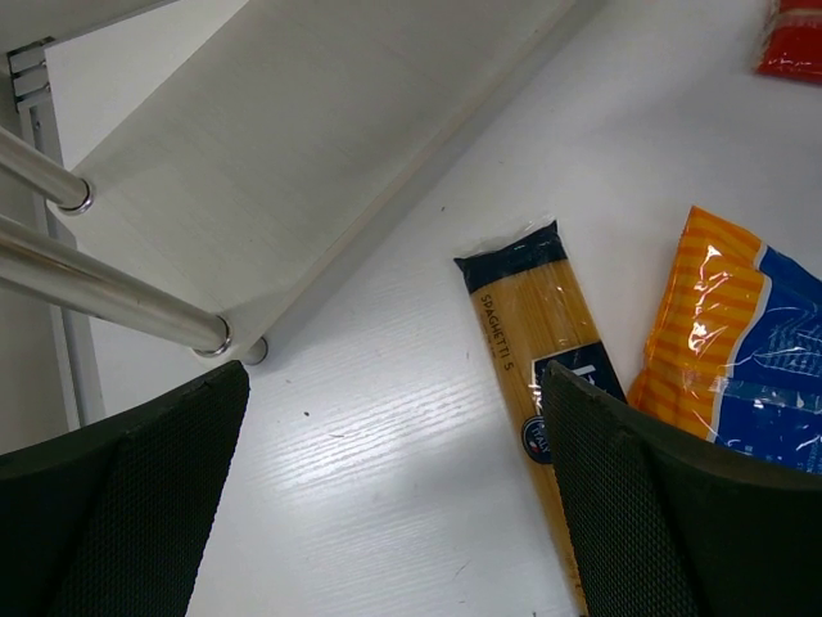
Along the approach direction, how far must the gripper still advance to reach the spaghetti packet seen at x=527, y=296?
A. 23.9 cm
B. 15.9 cm
C. 53.7 cm
D. 35.8 cm
Answer: B
Could you work out how far sideways the hand needs to shift to line up with the spaghetti packet seen at x=527, y=296?
A. 8.8 cm to the right
B. 8.8 cm to the left
Answer: A
